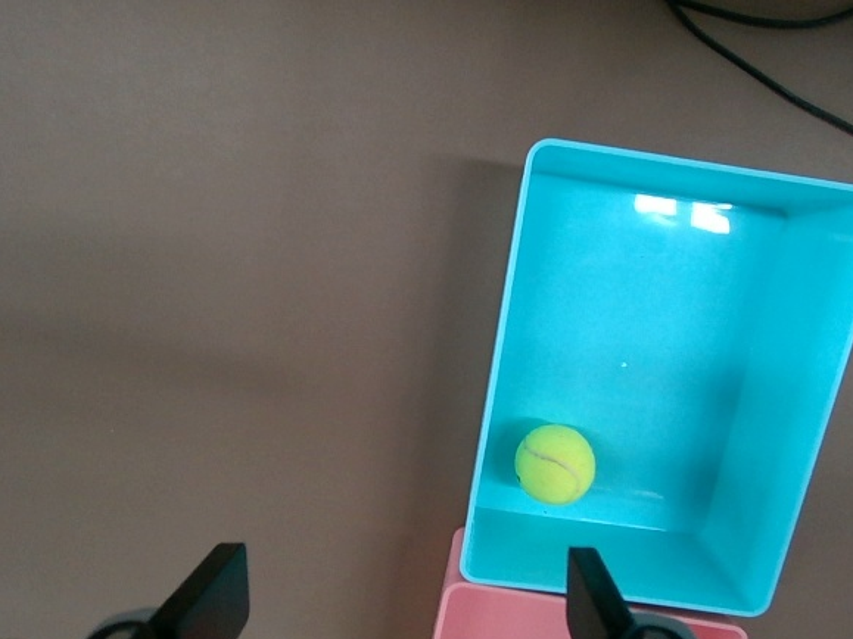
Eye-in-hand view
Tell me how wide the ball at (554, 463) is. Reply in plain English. Side to side, the width of the ball at (554, 463) is about 6.5 cm.
